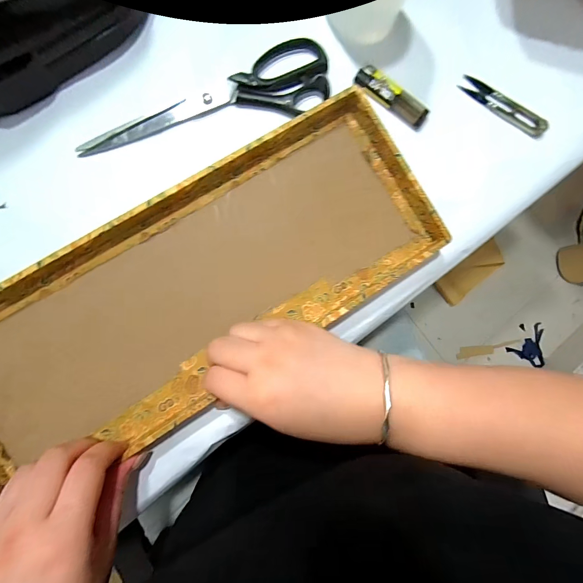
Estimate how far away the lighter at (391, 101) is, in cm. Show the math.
Opposite edges: (358, 70), (425, 121)
Real span across the line of sight ≈ 8.5 cm
Span in pixels = sqrt((425 - 358)^2 + (121 - 70)^2) = 84 px
Focal length ≈ 320 px
Distance = focal length * real span / span in pixels = 320 * 8.5 / 84 = 32.4 cm
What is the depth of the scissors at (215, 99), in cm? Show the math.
Opposite edges: (87, 156), (316, 41)
Real span across the line of sight ≈ 24.1 cm
Span in pixels = sqrt((316 - 87)^2 + (156 - 41)^2) = 256 px
Distance = focal length * real span / span in pixels = 320 * 24.1 / 256 = 30.1 cm
